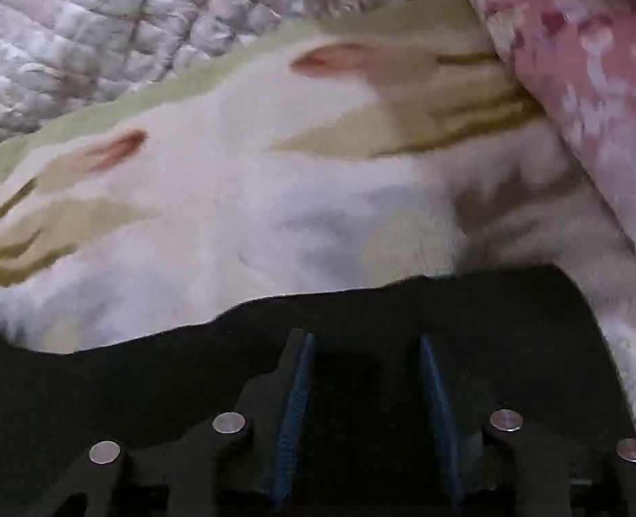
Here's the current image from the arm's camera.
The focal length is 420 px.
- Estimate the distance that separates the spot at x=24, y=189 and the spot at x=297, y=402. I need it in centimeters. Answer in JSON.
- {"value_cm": 30.6}
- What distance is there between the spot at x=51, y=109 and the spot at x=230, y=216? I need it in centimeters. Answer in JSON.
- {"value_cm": 33.4}
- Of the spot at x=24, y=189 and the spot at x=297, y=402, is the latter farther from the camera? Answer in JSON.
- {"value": false}
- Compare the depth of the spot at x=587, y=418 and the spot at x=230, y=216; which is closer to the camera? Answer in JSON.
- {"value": "spot at x=587, y=418"}
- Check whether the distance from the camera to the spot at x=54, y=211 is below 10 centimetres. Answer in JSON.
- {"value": false}
